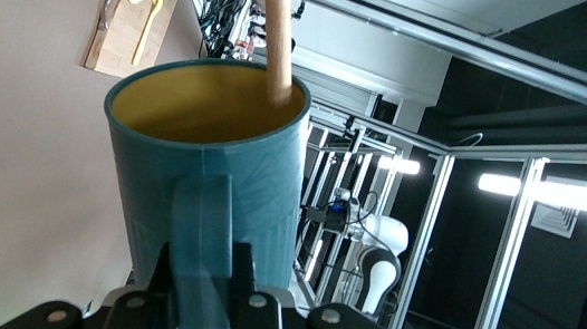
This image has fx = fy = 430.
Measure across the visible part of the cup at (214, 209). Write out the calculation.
Real size ≈ 6.3 cm
Endpoints: (127, 225), (299, 195)
Size in pixels = √((299 - 127)² + (225 - 195)²) = 175 px
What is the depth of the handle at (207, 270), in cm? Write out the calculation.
Real size ≈ 1.6 cm
Endpoints: (172, 270), (231, 270)
Size in pixels = 231 - 172 = 59 px
Distance = focal length × real size / size in pixels = 430 × 1.6 / 59 = 11.7 cm
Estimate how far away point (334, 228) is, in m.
1.214
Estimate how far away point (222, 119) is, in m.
0.200
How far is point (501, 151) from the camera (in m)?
1.454
